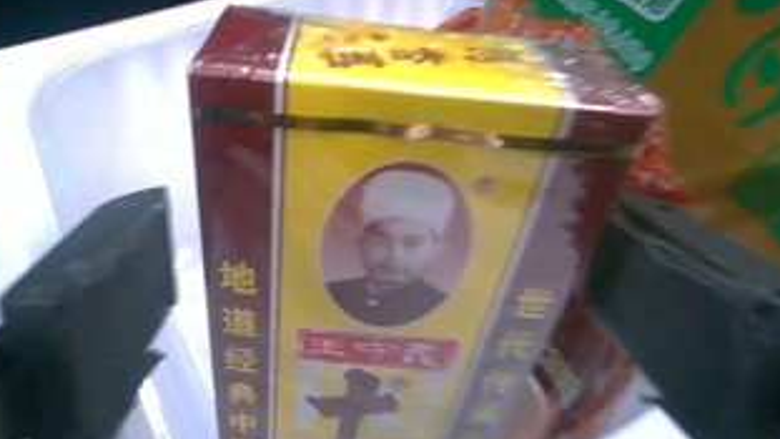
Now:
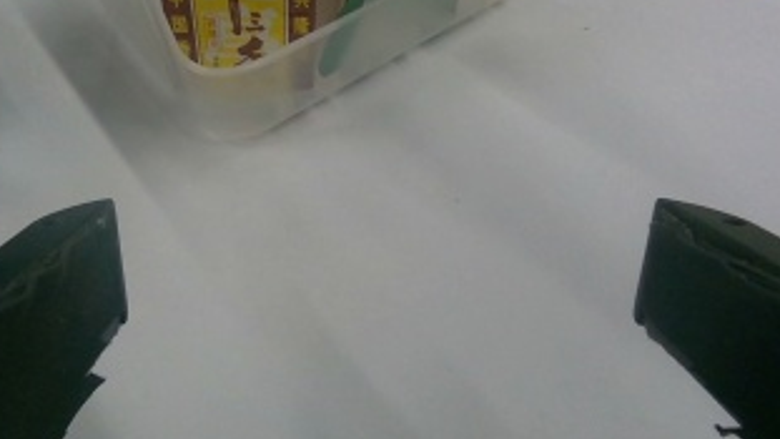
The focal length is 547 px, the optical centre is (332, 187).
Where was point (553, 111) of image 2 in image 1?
out of view
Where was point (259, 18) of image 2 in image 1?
out of view
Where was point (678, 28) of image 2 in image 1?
out of view
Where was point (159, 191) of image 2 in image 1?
out of view
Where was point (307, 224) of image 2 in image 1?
out of view
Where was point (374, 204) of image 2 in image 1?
out of view
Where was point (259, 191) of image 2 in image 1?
out of view
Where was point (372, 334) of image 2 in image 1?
out of view
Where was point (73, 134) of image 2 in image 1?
out of view
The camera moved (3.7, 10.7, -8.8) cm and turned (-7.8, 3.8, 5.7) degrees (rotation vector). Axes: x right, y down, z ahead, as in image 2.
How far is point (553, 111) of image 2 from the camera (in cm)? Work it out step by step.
Match in image 1: out of view, so can't triangulate
Depth by eye ≈ 25.7 cm
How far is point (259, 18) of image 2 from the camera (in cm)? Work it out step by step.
Match in image 1: out of view, so can't triangulate
Depth by eye ≈ 21.4 cm
